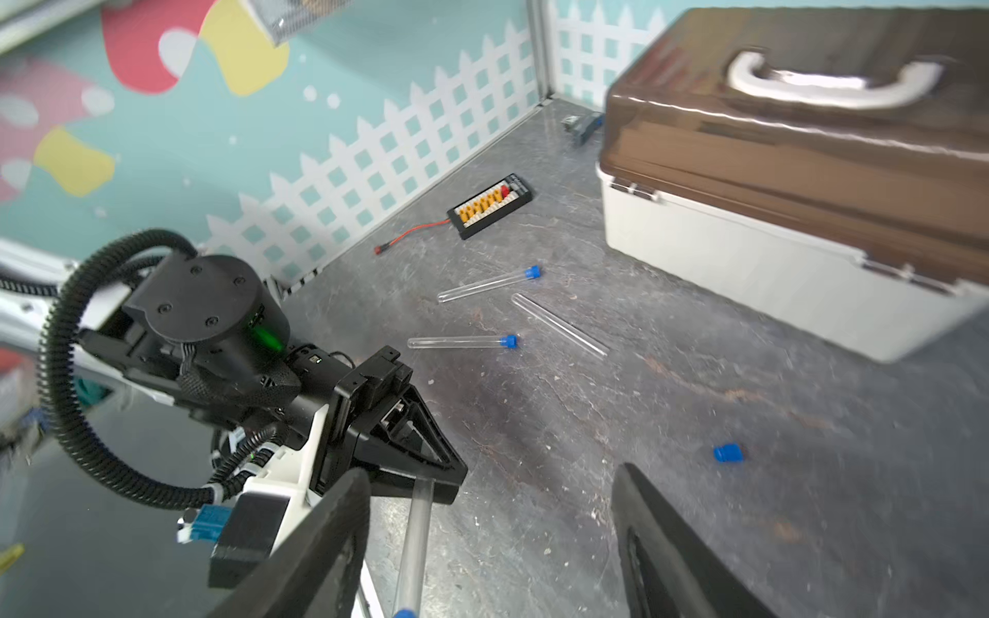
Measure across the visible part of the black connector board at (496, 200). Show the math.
Actual size ≈ 14.4 cm
Edge pixels: (455, 226), (525, 184)
Size in the image = √((525 - 455)² + (226 - 184)²) = 82 px
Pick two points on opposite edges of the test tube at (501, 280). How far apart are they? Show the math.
Actual size ≈ 16.5 cm
Edge pixels: (437, 297), (540, 270)
Size in the image = √((540 - 437)² + (297 - 270)²) = 106 px
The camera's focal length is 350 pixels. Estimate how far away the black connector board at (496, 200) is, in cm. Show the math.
Depth = focal length · actual size / size in the image = 350 · 14.4 / 82 = 61.5 cm
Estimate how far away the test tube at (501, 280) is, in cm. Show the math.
Depth = focal length · actual size / size in the image = 350 · 16.5 / 106 = 54.5 cm
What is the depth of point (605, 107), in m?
0.365
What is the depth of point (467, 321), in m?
0.509
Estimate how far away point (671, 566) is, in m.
0.067
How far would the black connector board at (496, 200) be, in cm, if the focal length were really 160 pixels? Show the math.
Depth = focal length · actual size / size in the image = 160 · 14.4 / 82 = 28.1 cm
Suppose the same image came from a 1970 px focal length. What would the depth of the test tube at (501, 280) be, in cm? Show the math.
Depth = focal length · actual size / size in the image = 1970 · 16.5 / 106 = 306.7 cm
